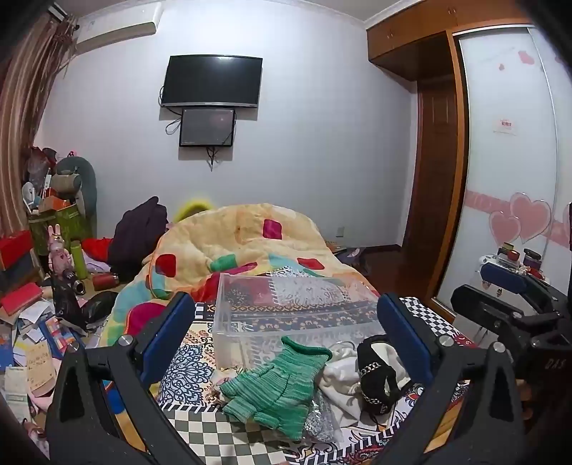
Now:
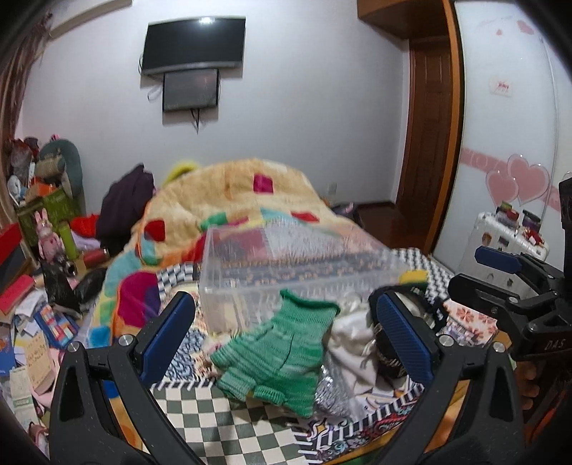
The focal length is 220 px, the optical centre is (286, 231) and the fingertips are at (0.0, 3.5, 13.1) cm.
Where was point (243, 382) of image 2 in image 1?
[246, 408]
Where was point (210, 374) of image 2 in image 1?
[215, 402]
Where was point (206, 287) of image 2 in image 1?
[216, 330]
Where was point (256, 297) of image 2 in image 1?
[260, 340]
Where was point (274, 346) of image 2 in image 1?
[273, 382]
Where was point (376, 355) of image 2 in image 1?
[361, 394]
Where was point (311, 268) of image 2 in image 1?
[312, 315]
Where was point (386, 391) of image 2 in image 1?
[370, 425]
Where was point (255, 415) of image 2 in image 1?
[252, 438]
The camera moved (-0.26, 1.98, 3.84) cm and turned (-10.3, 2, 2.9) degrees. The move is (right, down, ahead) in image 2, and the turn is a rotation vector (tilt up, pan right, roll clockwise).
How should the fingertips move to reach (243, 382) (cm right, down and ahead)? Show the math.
In image 1: (246, 408)
Lens distortion: too large to triangulate
Depth ≈ 12.5 cm
Right of the camera ≈ -3.0 cm
Down from the camera ≈ 10.6 cm
Offset = (right, down, depth) − fingertips = (-3.0, 10.6, 12.5) − (0.0, 3.5, 13.1) = (-3.0, 7.1, -0.6) cm
Between the fingers? no
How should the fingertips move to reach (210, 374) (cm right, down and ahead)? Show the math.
In image 1: (215, 402)
Lens distortion: too large to triangulate
Depth ≈ 17.5 cm
Right of the camera ≈ -7.6 cm
Down from the camera ≈ 14.2 cm
Offset = (right, down, depth) − fingertips = (-7.6, 14.2, 17.5) − (0.0, 3.5, 13.1) = (-7.6, 10.7, 4.4) cm
Between the fingers? no
